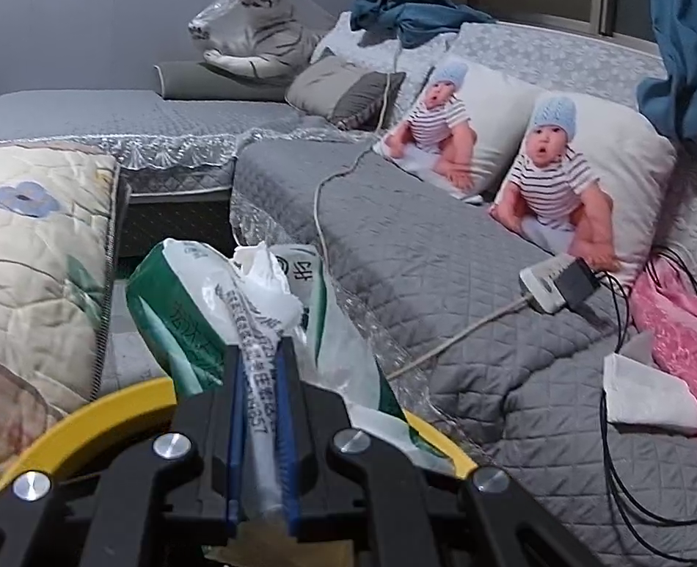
green-and-white plastic wrapper in frame = Yes
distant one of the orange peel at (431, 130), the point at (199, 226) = Not in the image
camera-to-point at (185, 444) distance = 8 cm
yellow-rimmed bin in view = Yes
